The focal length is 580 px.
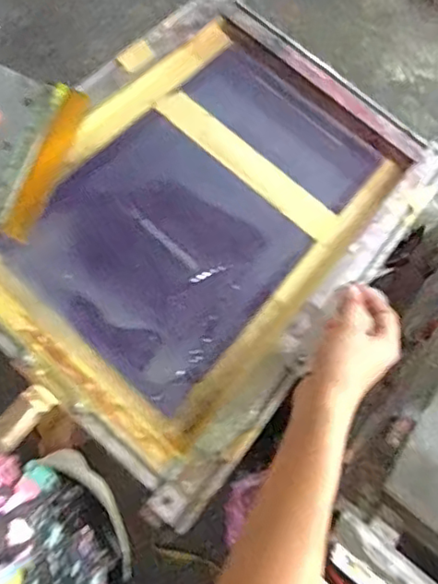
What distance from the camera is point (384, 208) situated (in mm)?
716

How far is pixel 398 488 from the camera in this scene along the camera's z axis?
0.635 metres

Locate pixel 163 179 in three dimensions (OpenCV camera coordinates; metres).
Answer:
(-0.067, -0.137, 0.676)

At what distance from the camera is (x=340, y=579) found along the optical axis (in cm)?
57.3

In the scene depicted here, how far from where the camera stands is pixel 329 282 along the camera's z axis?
660mm

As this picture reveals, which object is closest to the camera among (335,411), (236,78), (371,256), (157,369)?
(335,411)

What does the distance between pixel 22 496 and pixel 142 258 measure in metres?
0.282

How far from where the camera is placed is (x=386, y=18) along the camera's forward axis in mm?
2070

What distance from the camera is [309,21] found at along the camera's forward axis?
1995 mm

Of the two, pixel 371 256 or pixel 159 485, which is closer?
pixel 159 485

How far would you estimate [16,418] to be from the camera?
19.72 inches

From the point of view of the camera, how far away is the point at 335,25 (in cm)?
197.4

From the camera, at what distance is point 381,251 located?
0.687 metres

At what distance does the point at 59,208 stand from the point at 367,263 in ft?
1.162

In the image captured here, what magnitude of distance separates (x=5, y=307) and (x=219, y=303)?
225 mm

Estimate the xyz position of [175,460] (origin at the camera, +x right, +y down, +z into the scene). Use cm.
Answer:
(-4.2, 15.1, 54.4)

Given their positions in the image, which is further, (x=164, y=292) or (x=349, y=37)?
(x=349, y=37)

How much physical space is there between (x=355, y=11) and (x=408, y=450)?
5.700 ft

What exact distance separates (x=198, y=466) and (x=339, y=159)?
1.413 ft

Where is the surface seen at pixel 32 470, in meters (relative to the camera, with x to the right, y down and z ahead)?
(-0.173, 0.161, 0.535)

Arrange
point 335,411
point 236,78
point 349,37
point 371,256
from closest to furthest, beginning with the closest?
point 335,411 < point 371,256 < point 236,78 < point 349,37

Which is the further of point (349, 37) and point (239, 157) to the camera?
point (349, 37)

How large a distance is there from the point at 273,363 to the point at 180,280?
13.5cm
